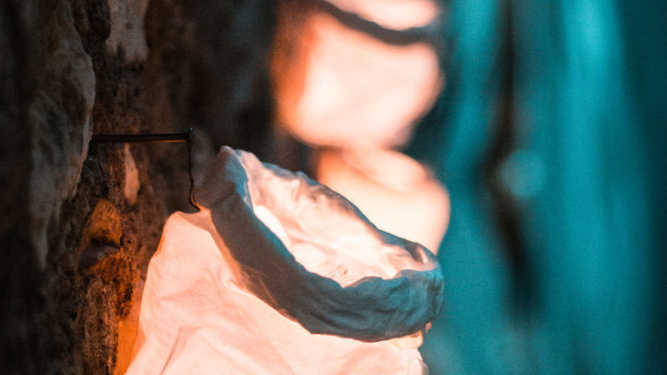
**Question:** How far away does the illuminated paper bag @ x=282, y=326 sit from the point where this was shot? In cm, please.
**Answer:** 39.6

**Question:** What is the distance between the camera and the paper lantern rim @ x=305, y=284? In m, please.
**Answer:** 0.358

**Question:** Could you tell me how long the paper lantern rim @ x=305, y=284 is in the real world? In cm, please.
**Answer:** 10.9

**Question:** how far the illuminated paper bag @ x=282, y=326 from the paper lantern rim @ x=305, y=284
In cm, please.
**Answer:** 4.4

